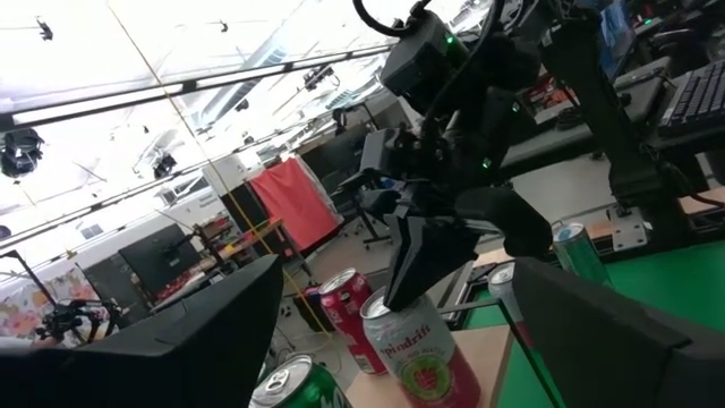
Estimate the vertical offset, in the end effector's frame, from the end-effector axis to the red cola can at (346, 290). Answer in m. 0.180 meters down
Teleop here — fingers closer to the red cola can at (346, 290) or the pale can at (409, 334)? the pale can
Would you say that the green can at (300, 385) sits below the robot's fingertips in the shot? yes
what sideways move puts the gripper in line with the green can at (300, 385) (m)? 0.058 meters left
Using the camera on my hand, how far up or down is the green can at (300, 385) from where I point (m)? 0.159 meters down
